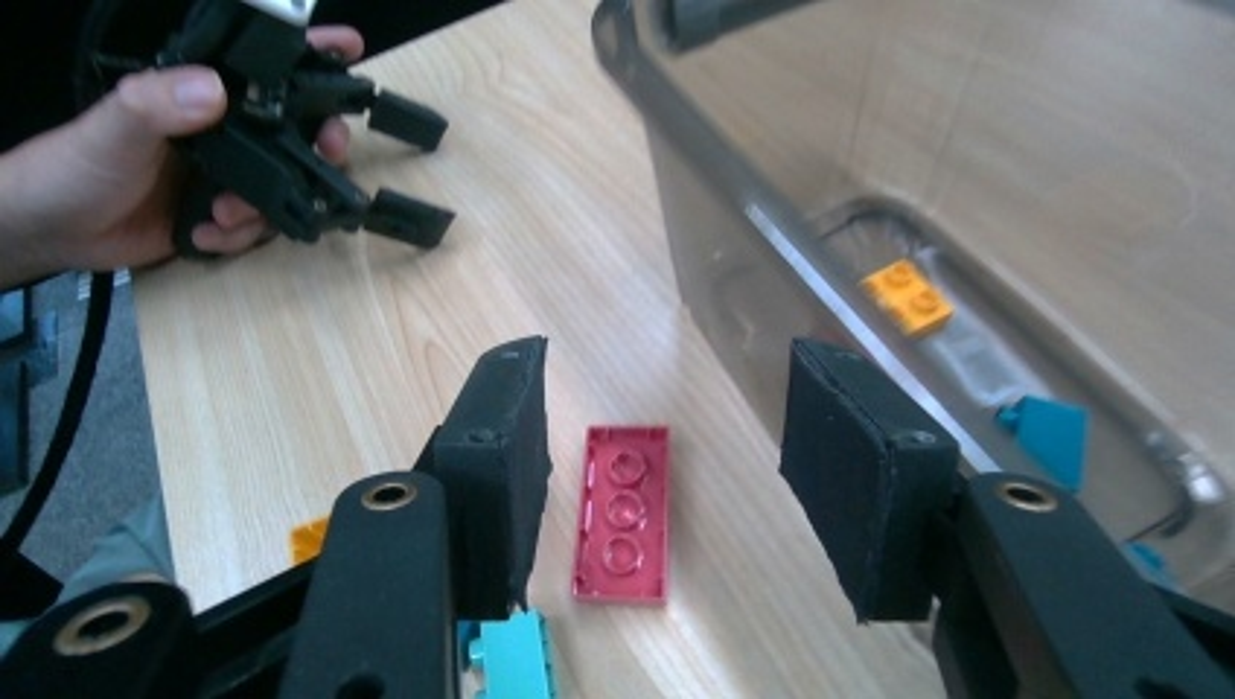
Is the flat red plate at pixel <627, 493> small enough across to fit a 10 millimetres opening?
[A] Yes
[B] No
B
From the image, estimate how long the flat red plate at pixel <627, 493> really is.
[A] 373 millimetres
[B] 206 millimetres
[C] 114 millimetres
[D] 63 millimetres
D
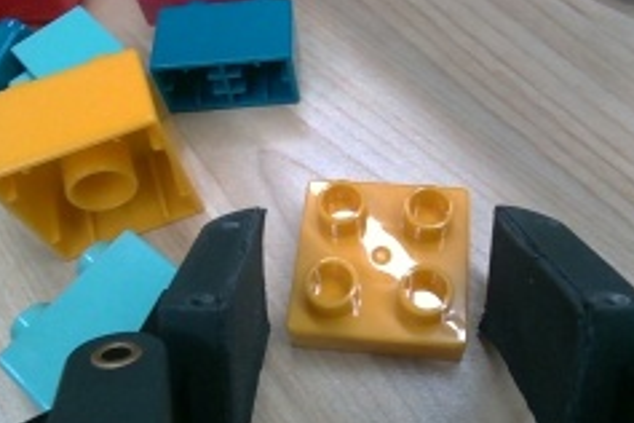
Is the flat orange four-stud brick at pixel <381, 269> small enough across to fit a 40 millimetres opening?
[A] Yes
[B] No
A
